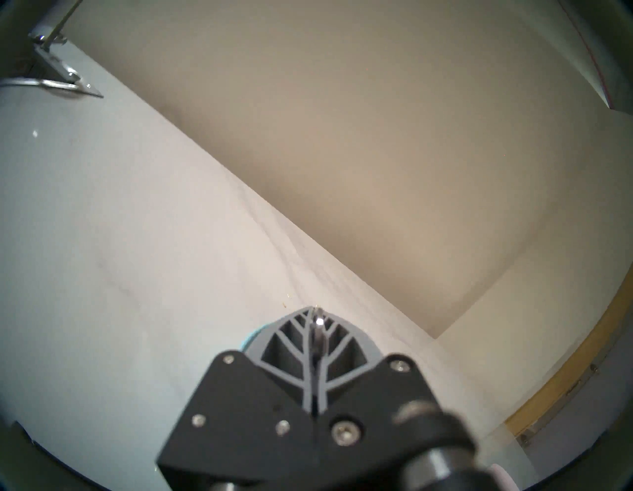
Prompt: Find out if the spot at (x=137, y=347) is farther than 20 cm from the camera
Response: No

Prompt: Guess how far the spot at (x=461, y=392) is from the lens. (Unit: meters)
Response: 0.685 m

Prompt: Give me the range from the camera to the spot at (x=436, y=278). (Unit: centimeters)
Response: 120.6 cm

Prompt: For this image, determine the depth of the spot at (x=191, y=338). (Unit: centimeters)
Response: 18.5 cm

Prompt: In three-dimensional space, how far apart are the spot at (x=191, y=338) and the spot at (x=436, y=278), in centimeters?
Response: 125.7 cm

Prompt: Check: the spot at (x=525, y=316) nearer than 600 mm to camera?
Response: No

